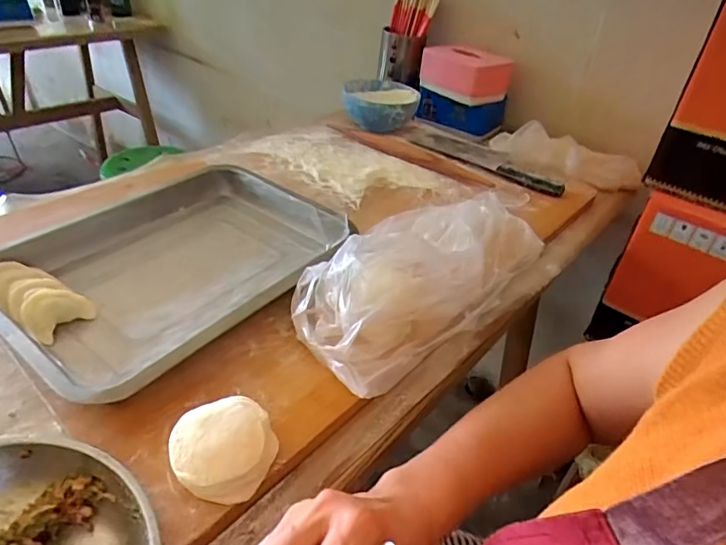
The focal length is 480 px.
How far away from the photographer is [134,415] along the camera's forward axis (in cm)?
38.4

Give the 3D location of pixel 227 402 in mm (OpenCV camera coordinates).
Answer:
(-99, 95, 355)

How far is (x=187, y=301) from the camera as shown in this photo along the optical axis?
0.498 m

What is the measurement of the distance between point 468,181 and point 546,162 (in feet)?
0.506

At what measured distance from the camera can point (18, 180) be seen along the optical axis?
6.617ft

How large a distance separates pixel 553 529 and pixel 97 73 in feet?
7.074

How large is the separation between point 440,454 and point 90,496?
9.82 inches

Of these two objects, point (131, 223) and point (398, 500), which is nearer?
point (398, 500)

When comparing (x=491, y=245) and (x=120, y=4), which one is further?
(x=120, y=4)

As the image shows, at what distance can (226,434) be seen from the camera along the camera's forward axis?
333 mm

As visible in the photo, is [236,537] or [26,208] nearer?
[236,537]

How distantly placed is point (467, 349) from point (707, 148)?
0.371m

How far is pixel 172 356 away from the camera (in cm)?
39.1

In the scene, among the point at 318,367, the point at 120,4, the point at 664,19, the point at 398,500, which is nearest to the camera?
the point at 398,500

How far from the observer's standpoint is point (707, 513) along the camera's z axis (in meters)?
0.182

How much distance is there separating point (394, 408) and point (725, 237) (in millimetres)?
471

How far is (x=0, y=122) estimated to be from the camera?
5.222 feet

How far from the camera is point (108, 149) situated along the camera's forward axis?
7.130ft

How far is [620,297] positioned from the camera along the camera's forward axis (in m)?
0.727

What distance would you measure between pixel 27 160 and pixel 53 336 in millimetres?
2192

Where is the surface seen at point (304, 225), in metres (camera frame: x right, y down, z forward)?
(-0.072, -0.058, 0.603)

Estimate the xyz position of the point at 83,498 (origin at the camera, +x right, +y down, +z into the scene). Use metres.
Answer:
(-0.194, 0.156, 0.335)

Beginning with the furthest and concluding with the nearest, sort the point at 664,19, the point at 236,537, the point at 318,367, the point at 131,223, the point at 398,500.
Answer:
the point at 664,19 > the point at 131,223 > the point at 318,367 > the point at 236,537 > the point at 398,500
